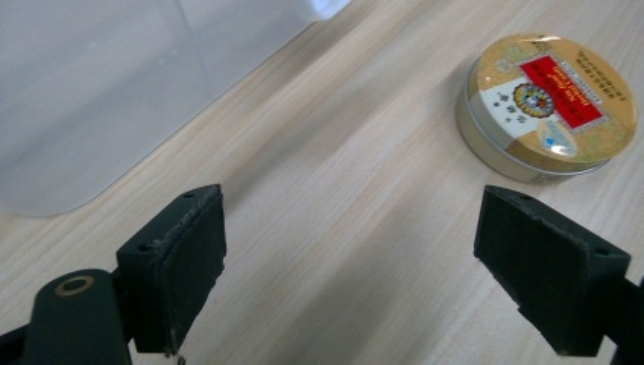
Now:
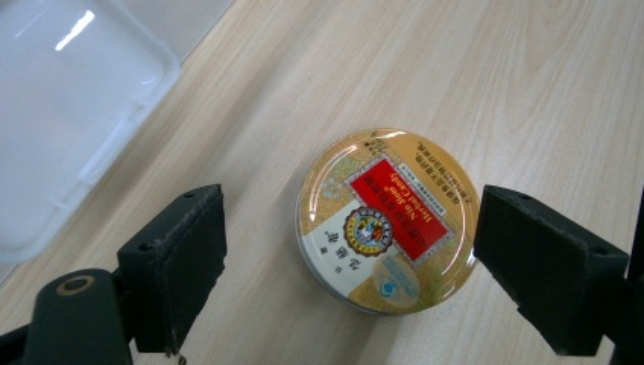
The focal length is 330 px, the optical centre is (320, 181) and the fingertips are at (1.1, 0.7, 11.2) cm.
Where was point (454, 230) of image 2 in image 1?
[609, 116]
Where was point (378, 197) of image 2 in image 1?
[542, 79]
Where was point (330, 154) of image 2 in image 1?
[503, 42]
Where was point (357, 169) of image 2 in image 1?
[525, 57]
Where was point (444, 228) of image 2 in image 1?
[599, 113]
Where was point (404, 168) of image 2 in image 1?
[566, 65]
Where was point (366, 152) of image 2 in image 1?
[533, 48]
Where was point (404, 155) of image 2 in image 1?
[566, 56]
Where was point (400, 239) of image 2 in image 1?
[561, 111]
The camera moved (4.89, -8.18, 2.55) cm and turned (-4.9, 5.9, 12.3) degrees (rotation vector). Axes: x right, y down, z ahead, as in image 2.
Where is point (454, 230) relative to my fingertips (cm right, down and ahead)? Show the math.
Same point in image 1: (609, 116)
Lens distortion: small
With the camera's turn undone = (609, 116) rotated by (4.9, -5.9, -12.3) degrees = (539, 38)
Disparity in y = 38 - 230 = -192 px
Pixels from centre = 38 - 181 = -143 px
Depth = (focal length * move down - pixels from centre * move ahead) / disparity = (330 * (-8.18) - (-143) * 2.55) / (-192) = (-2699.4 - (-364.65)) / (-192) = -2334.75 / (-192) = 12.2 cm
Right of the camera = (x - centre x) * depth / focal length = (454 - 320) * 12.2 / 330 = 5.0 cm
Down from the camera = (y - centre y) * depth / focal length = (230 - 181) * 12.2 / 330 = 1.8 cm
From the fingertips = (right, down, depth) - fingertips = (5.0, 1.8, 12.2) - (1.1, 0.7, 11.2) = (3.9, 1.1, 1.0) cm
Would the fingertips close on that exact spot? maybe
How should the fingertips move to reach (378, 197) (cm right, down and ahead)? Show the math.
Same point in image 1: (542, 79)
Lens distortion: small
With the camera's turn undone = (542, 79) rotated by (4.9, -5.9, -12.3) degrees = (474, 13)
Disparity in y = 13 - 197 = -184 px
Pixels from centre = 13 - 181 = -168 px
Depth = (focal length * move down - pixels from centre * move ahead) / disparity = (330 * (-8.18) - (-168) * 2.55) / (-184) = (-2699.4 - (-428.4)) / (-184) = -2271 / (-184) = 12.3 cm
Right of the camera = (x - centre x) * depth / focal length = (378 - 320) * 12.3 / 330 = 2.2 cm
Down from the camera = (y - centre y) * depth / focal length = (197 - 181) * 12.3 / 330 = 0.6 cm
From the fingertips = (right, down, depth) - fingertips = (2.2, 0.6, 12.3) - (1.1, 0.7, 11.2) = (1.1, -0.1, 1.1) cm
Would the fingertips close on that exact spot? maybe
